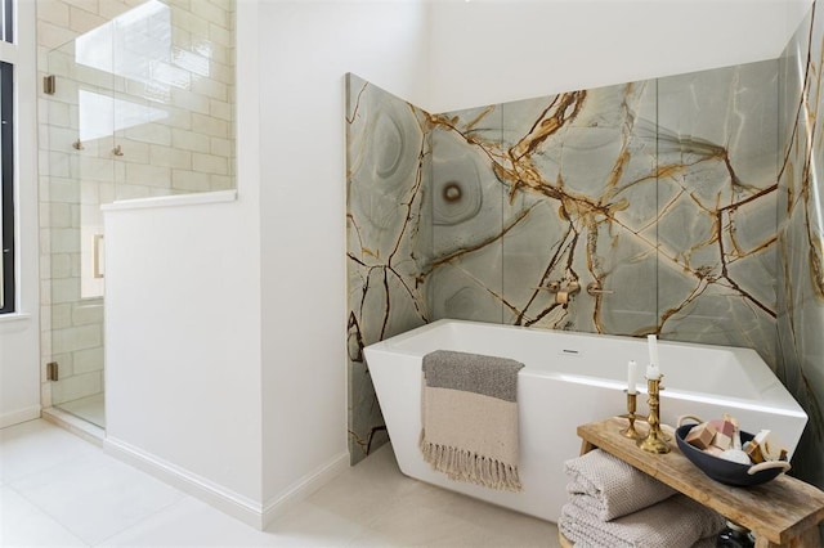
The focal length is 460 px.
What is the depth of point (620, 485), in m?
1.310
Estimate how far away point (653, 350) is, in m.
1.410
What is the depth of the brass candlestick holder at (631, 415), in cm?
146.2
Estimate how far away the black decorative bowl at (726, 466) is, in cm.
114.7
